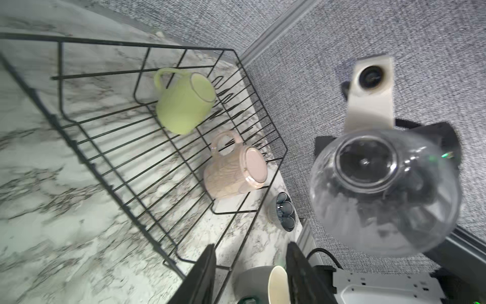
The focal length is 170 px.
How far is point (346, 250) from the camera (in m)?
0.702
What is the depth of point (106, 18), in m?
0.350
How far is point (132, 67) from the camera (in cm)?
35.7
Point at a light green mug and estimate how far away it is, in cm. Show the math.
Position in the image: (186, 101)
Endpoints: (175, 133), (188, 71)
Size in the image = √((188 − 175)² + (133 − 71)²) = 63 px
Physical size ≈ 11.5 cm
Distance from the camera = focal length × physical size / size in the image = 170 × 11.5 / 63 = 31.0 cm
